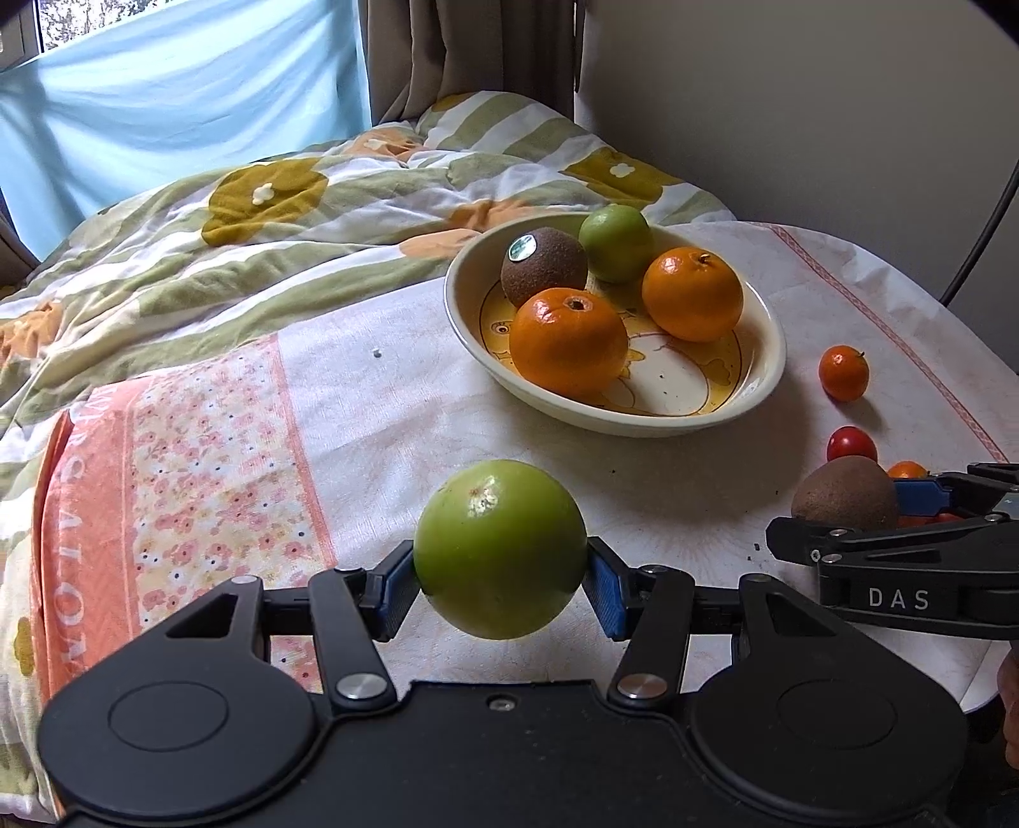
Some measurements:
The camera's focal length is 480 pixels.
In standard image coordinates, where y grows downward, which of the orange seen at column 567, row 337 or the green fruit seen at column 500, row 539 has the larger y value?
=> the green fruit
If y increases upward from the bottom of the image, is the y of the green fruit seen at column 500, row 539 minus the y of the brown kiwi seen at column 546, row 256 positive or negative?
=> negative
